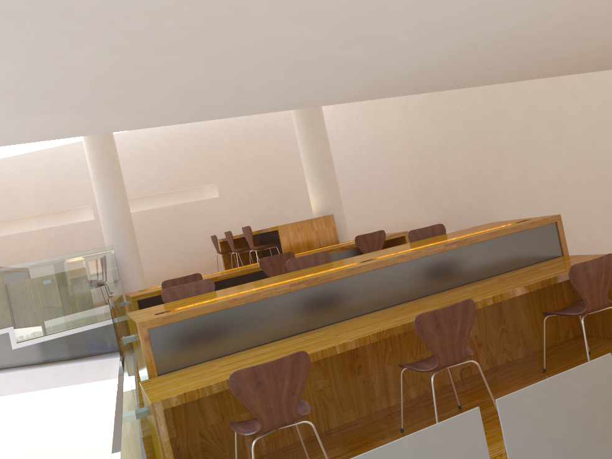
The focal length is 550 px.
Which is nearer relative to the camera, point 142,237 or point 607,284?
point 607,284

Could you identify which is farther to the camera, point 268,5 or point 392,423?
point 392,423

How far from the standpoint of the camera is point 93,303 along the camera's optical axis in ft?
19.1

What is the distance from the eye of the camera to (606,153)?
534 cm

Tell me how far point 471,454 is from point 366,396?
2027mm

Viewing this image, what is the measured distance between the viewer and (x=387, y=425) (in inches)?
127

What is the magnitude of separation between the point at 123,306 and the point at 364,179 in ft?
18.9

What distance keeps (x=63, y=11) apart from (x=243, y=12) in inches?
8.9

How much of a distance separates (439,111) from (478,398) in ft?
16.2

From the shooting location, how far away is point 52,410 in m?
8.91

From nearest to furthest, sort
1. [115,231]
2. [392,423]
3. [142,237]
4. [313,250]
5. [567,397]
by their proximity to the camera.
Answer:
[567,397] < [392,423] < [313,250] < [115,231] < [142,237]

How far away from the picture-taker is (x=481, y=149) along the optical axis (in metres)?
6.88

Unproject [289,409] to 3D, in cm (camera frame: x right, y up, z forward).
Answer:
(-7, -82, 250)

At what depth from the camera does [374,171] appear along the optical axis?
30.6ft

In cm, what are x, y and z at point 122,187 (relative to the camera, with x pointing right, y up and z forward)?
(-260, 60, 782)

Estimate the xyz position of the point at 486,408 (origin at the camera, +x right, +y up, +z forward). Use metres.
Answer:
(1.03, -1.03, 3.16)

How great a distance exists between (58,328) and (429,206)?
5.18m

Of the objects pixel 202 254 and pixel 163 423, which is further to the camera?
pixel 202 254

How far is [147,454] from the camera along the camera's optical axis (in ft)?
9.77

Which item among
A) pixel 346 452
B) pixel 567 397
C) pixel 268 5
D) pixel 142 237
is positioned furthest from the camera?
pixel 142 237

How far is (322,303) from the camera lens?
136 inches

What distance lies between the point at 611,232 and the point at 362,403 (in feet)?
11.5

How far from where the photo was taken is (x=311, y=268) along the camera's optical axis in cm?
414
